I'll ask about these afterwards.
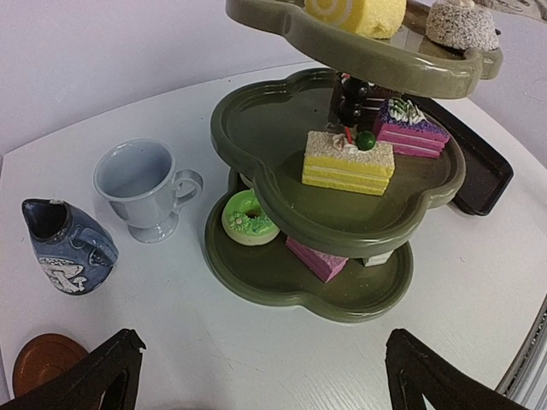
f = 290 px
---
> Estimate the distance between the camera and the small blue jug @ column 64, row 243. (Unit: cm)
approx. 22.9 cm
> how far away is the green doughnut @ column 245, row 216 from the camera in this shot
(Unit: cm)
approx. 30.9 cm
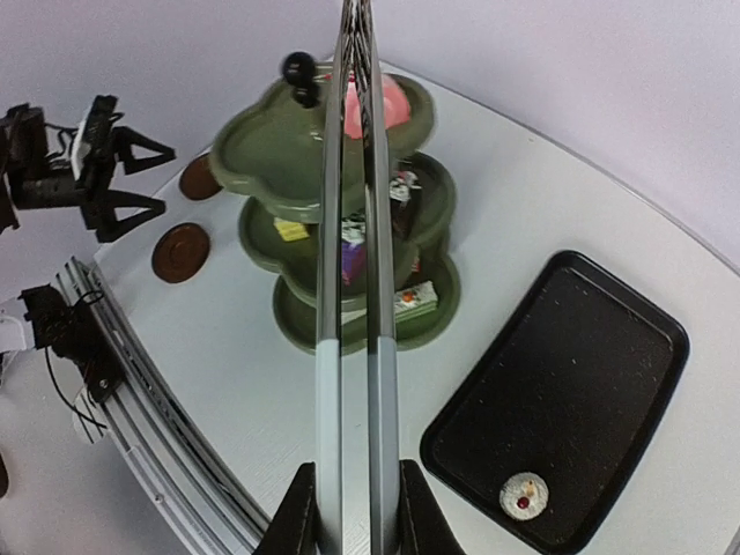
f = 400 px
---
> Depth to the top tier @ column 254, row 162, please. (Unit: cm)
approx. 32.8 cm
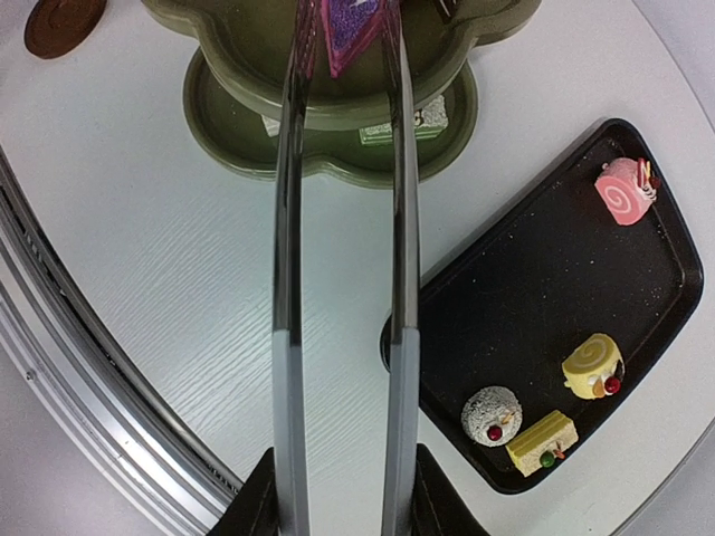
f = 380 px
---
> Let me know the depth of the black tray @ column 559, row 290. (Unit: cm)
approx. 32.5 cm
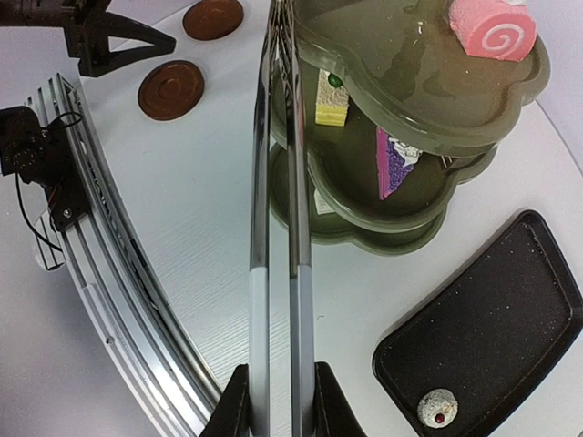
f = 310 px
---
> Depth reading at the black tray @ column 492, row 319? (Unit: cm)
approx. 36.4 cm
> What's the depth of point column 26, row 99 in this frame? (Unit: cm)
approx. 43.8 cm
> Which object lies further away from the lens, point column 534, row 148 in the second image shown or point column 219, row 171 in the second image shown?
point column 534, row 148 in the second image shown
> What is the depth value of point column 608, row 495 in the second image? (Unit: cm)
approx. 35.2 cm
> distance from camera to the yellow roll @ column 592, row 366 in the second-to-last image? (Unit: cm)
approx. 29.1 cm
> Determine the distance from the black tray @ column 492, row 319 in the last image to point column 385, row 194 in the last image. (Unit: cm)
approx. 29.5 cm
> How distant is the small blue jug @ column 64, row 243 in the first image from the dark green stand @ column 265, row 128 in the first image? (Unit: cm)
approx. 22.1 cm
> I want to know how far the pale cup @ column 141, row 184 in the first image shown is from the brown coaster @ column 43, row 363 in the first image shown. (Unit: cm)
approx. 23.6 cm
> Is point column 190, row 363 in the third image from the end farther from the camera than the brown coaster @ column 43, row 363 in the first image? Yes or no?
yes
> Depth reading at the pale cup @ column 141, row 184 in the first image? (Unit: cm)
approx. 32.0 cm
